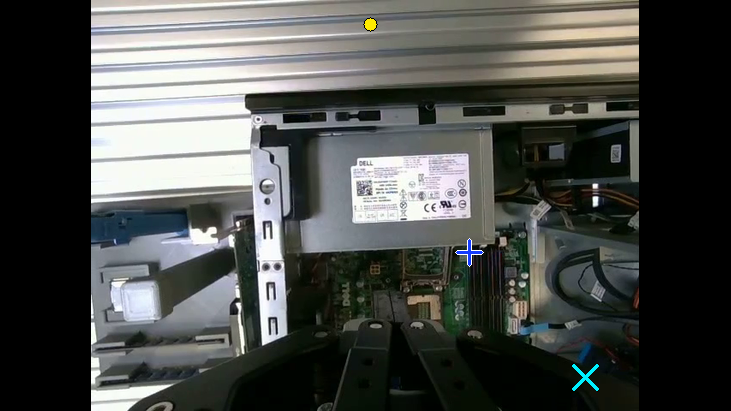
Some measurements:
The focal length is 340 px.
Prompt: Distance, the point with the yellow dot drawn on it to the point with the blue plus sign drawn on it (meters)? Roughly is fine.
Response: about 0.27 m

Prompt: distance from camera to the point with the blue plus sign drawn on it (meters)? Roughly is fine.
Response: about 0.37 m

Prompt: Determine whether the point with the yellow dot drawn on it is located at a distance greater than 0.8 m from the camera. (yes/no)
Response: no

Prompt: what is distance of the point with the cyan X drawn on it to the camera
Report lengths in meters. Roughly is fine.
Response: about 0.08 m

